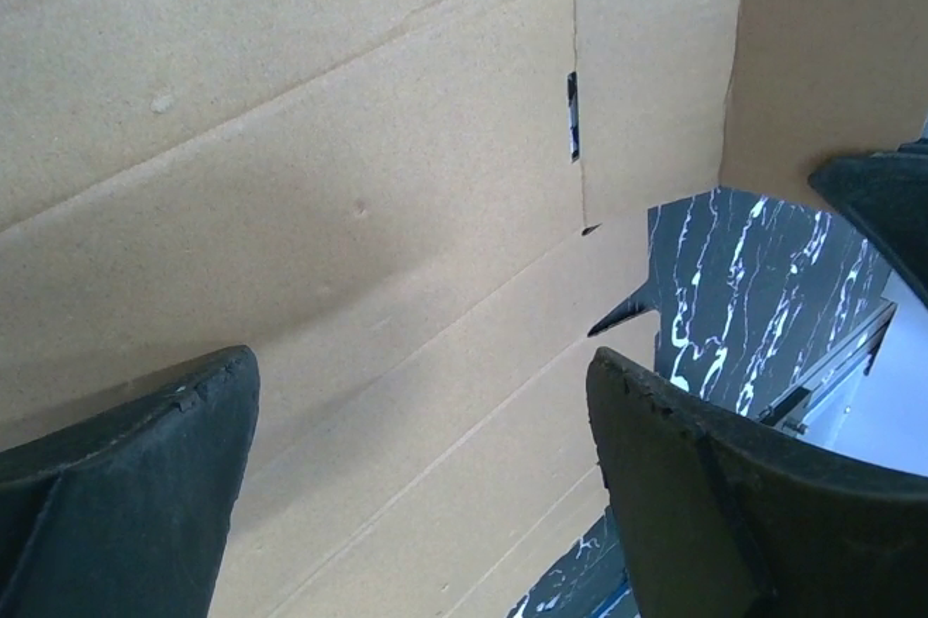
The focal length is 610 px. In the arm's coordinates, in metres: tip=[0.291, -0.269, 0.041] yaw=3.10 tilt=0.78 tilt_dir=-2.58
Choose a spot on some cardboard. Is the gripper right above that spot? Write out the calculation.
Cardboard: pixel (200, 147)
Going straight down, the gripper lands at: (357, 315)
Gap right in the picture ≈ -0.035 m
Gap up in the picture ≈ 0.053 m
Picture right, in the arm's axes = (cos(yaw), sin(yaw)) = (cos(3.10), sin(3.10)) = (-0.999, 0.042)
Picture up, in the arm's axes = (-sin(yaw), cos(yaw)) = (-0.042, -0.999)
Move = gap right × picture right + gap up × picture up = -0.035 × (-0.999, 0.042) + 0.053 × (-0.042, -0.999) = (0.033, -0.054) m
New position = tip + move = (0.291, -0.269) + (0.033, -0.054) = (0.324, -0.323) m
Distance to move = √(0.033² + (-0.054)²) = 0.063 m
Lined up (within 0.02 m)? 0.063 ≥ 0.02, so no
